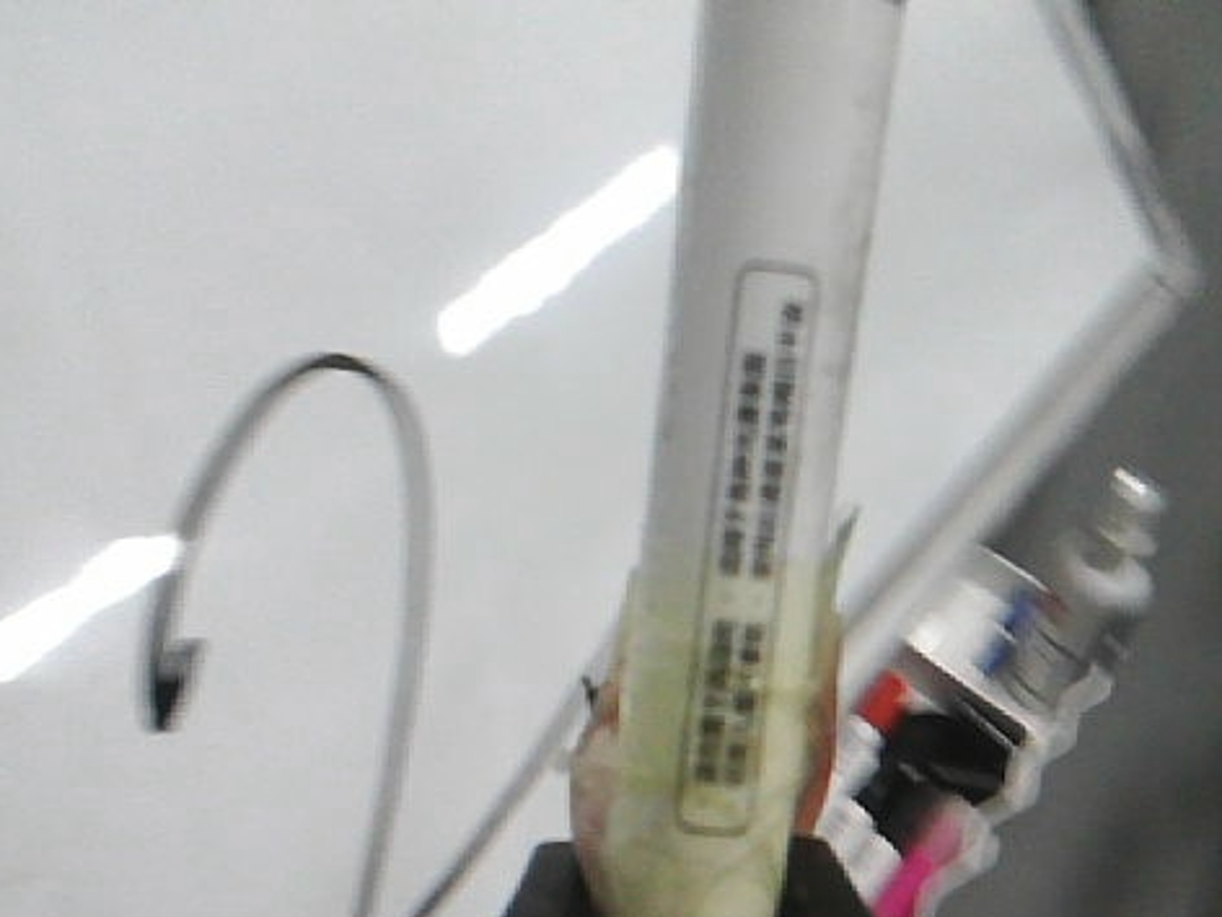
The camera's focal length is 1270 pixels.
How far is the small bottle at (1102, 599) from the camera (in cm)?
55.3
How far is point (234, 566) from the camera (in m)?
0.258
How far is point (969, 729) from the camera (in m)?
0.562
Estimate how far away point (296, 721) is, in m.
0.264
